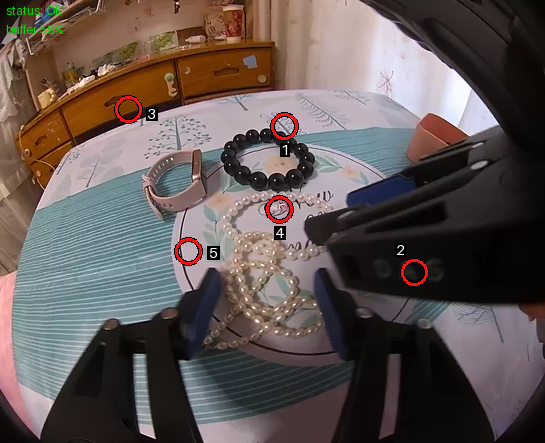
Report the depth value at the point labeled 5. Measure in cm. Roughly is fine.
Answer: 14 centimeters
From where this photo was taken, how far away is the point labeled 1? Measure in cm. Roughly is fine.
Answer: 25 centimeters
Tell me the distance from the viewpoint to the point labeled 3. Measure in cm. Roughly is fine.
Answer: 58 centimeters
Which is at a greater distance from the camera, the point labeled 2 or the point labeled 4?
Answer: the point labeled 4
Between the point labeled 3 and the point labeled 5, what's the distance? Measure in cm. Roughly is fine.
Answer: 79 centimeters
